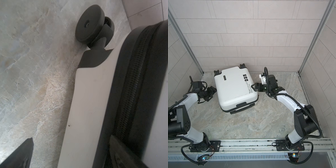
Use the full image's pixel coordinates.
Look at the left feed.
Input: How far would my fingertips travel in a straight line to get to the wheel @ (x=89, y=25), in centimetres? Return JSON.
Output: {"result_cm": 16.9}
